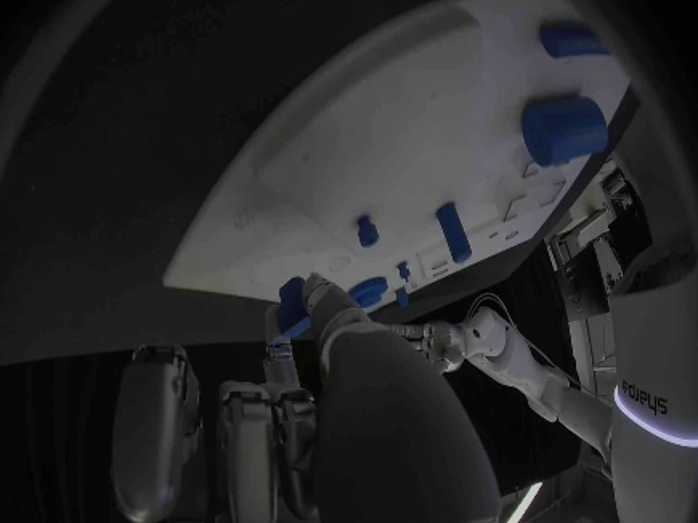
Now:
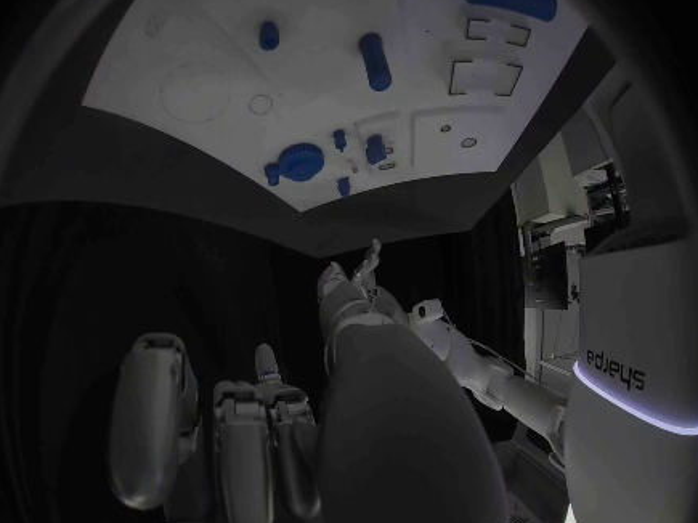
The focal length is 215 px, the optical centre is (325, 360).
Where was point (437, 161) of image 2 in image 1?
[483, 253]
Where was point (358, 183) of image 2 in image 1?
[414, 288]
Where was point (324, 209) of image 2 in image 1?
[381, 310]
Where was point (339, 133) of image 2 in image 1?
[403, 265]
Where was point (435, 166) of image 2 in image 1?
[481, 256]
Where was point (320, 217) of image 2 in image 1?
[376, 316]
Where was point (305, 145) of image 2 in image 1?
[372, 280]
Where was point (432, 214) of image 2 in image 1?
[475, 282]
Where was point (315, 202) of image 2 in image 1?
[373, 309]
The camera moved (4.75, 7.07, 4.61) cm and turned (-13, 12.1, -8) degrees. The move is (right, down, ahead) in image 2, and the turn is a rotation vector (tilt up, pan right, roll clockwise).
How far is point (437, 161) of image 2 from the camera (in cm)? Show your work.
Same point in image 1: (483, 253)
Lens distortion: too large to triangulate
Depth by eye ≈ 24.8 cm
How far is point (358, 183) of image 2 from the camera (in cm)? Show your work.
Same point in image 1: (414, 288)
Lens distortion: too large to triangulate
Depth by eye ≈ 32.3 cm
